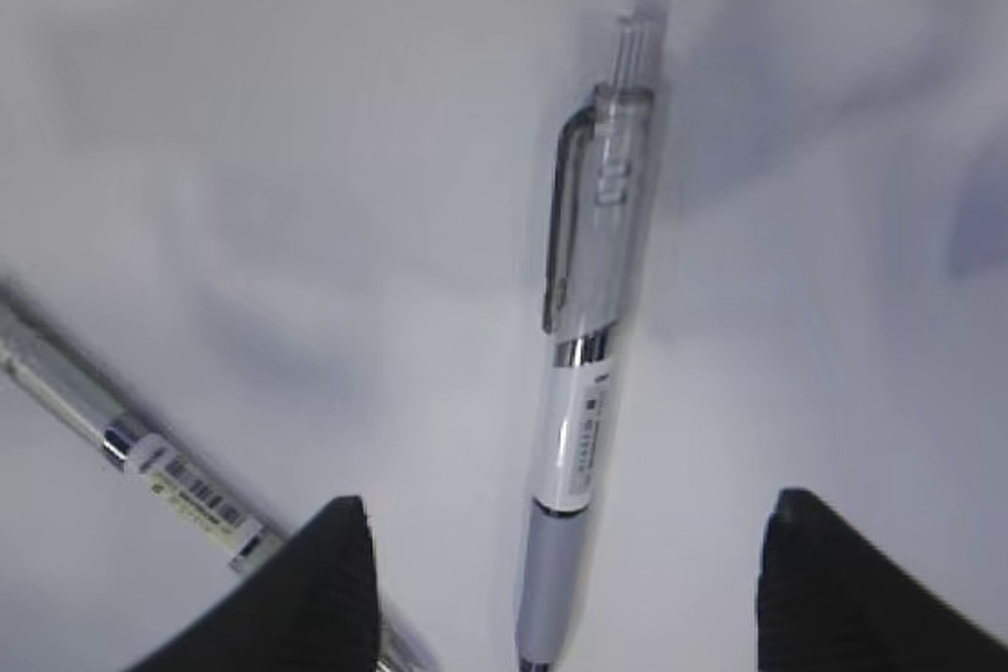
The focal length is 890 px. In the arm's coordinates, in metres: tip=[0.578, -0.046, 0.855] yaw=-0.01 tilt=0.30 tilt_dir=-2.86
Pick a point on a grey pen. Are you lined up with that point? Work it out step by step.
Grey pen: pixel (596, 210)
Going straight down, the gripper lands at: (642, 316)
Offset right in the image ≈ -0.009 m
Offset up in the image ≈ 0.023 m
Image right, in the arm's axes = (cos(yaw), sin(yaw)) = (cos(-0.01), sin(-0.01)) = (1.000, -0.010)
Image up, in the arm's axes = (-sin(yaw), cos(yaw)) = (0.010, 1.000)
Move = offset right * image right + offset up * image up = -0.009 * (1.000, -0.010) + 0.023 * (0.010, 1.000) = (-0.009, 0.023) m
New position = tip + move = (0.578, -0.046) + (-0.009, 0.023) = (0.569, -0.023) m
Length of the move = sqrt((-0.009)^2 + 0.023^2) = 0.025 m
Lined up (within 0.02 m)? 0.025 >= 0.02, so no
